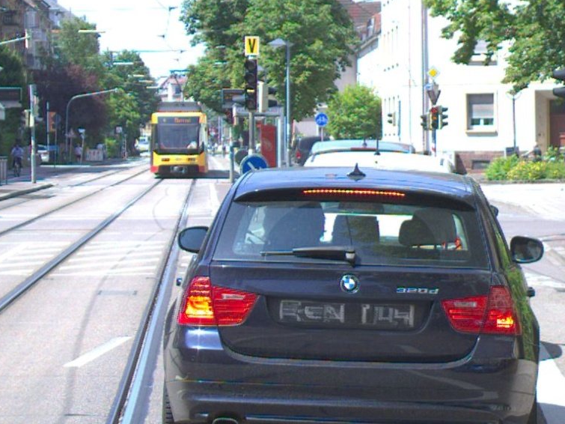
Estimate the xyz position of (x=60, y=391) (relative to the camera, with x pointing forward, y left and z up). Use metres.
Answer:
(16.08, 1.39, -1.11)

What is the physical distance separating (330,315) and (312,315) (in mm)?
81

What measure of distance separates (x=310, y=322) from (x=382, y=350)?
348 mm

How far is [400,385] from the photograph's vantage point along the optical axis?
11214 mm

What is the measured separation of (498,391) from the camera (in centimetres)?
1123

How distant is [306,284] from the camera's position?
11.3 metres

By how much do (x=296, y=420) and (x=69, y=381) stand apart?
552 centimetres

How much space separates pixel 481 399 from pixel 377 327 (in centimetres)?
57

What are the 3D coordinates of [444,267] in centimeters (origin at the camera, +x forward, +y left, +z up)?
(1135, -72, -24)

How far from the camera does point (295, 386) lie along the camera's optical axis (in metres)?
11.2

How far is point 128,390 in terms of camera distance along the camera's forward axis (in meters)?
16.2

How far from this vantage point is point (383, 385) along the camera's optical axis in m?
11.2

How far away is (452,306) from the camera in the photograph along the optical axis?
37.1 feet

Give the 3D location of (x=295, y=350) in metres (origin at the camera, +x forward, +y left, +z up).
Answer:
(11.30, -0.06, -0.60)

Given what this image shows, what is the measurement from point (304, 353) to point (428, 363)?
1.79ft

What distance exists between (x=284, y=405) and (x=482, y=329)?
3.06 feet

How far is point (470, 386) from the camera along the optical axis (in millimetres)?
11244

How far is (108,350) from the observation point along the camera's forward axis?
1929 centimetres
